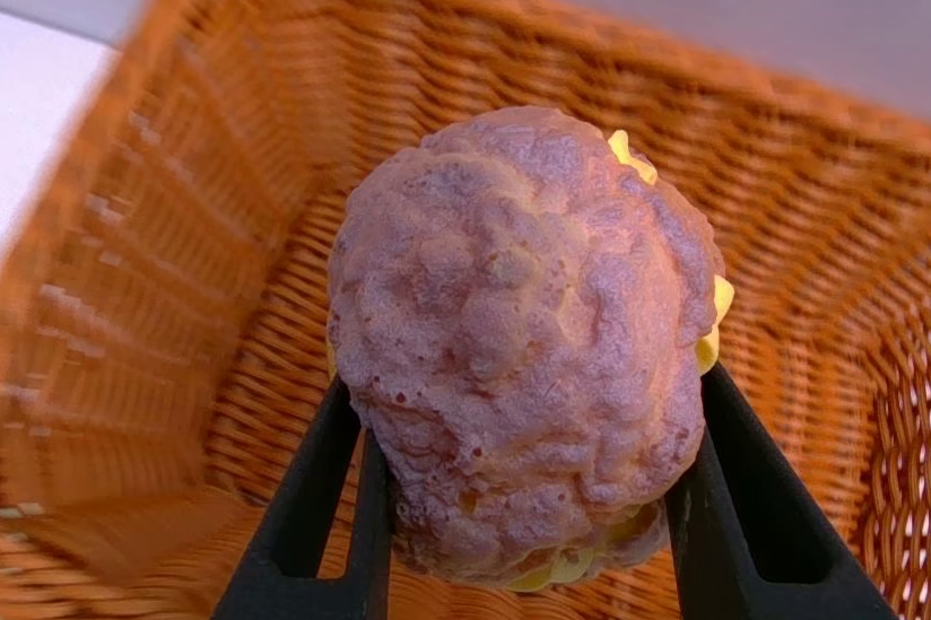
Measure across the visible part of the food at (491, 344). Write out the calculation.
Real size ≈ 4.7 cm
Edge pixels: (328, 321), (701, 374)
Size in pixels = sqrt((701 - 328)^2 + (374 - 321)^2) = 377 px
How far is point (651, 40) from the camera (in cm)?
21.5
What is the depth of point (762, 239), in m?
0.253
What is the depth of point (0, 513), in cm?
16.0
